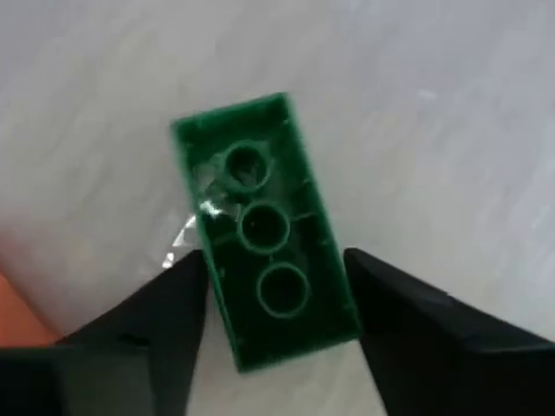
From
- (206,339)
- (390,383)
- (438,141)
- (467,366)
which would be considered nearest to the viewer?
(467,366)

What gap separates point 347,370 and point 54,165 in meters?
0.107

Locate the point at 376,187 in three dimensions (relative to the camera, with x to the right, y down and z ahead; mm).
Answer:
(31, -7, 124)

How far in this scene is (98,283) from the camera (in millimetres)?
106

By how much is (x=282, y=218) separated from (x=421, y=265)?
0.054 metres

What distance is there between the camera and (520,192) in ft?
0.432

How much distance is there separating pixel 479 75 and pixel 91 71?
131mm

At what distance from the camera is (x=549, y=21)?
0.144 m

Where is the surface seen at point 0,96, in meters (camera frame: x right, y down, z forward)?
(-0.085, -0.034, 0.109)

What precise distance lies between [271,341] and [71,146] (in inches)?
3.23

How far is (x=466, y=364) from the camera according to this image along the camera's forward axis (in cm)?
6.3

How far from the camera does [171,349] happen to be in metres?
0.070

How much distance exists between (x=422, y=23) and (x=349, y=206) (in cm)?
7.2

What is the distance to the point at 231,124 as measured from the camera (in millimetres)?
98

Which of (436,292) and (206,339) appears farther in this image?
(206,339)

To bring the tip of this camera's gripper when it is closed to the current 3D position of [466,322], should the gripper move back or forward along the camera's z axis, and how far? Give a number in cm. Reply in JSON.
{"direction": "back", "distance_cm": 4.1}

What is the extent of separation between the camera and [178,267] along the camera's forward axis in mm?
91

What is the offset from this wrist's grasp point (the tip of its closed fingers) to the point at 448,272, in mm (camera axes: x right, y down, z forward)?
(52, 3, 14)

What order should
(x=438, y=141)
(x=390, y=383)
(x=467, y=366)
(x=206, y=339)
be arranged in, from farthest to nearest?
1. (x=438, y=141)
2. (x=206, y=339)
3. (x=390, y=383)
4. (x=467, y=366)

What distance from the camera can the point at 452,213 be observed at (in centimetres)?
12.7

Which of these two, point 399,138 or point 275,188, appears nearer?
point 275,188

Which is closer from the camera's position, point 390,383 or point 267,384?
point 390,383

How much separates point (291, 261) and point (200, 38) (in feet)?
0.258

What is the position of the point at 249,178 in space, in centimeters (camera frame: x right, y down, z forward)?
(-0.8, -0.8, 10.0)

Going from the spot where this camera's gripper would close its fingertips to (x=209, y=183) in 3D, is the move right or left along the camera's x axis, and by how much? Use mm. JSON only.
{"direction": "left", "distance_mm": 20}

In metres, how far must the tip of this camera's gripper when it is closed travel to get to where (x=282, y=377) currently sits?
0.032

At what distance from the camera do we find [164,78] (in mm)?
118
